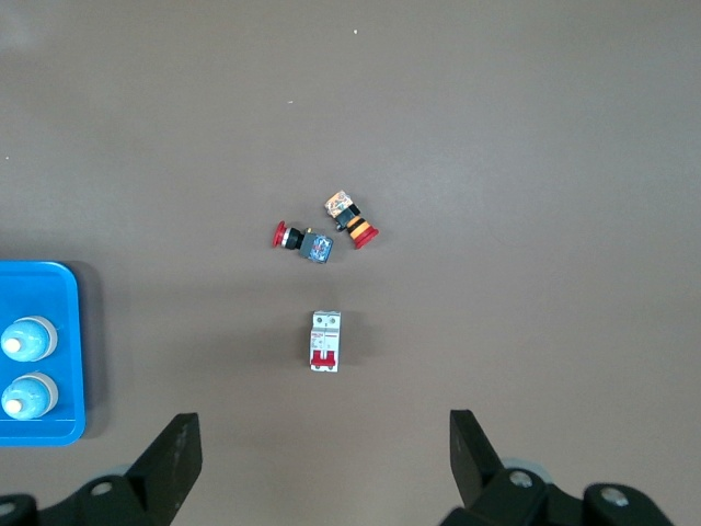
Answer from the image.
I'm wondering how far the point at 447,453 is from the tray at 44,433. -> 58.2 centimeters
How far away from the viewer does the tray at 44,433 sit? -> 60.0 centimeters
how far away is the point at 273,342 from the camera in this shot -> 60.8 centimeters
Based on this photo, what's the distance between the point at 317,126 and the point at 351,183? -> 9.0 centimeters
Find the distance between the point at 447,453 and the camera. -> 62.4 centimeters
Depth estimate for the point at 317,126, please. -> 57.8 centimeters
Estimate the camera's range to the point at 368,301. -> 60.2 centimeters
